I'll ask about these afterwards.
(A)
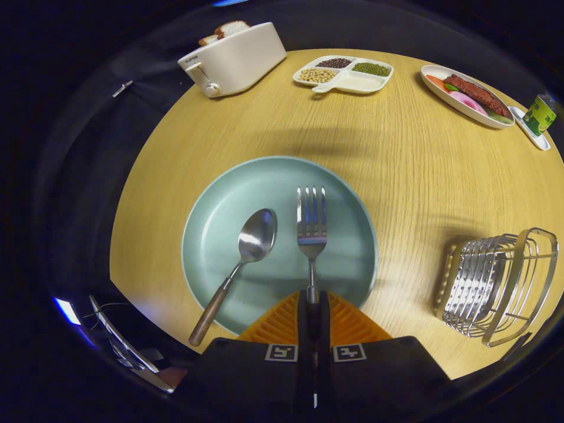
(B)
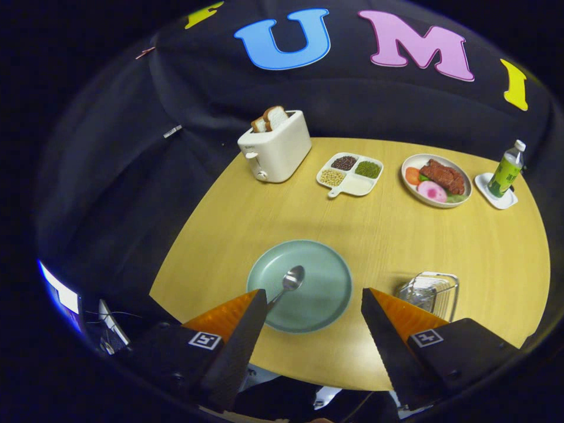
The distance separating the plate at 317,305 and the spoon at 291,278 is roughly 78 millimeters.
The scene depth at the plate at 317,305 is 294 millimeters.
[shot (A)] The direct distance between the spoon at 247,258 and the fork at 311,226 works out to 77 millimeters.
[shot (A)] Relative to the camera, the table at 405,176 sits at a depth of 169 millimeters.
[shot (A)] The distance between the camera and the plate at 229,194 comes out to 211 millimeters.
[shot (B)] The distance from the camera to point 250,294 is 134 millimeters.
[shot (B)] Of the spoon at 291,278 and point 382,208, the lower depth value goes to the spoon at 291,278.
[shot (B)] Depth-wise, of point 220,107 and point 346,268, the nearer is point 346,268.
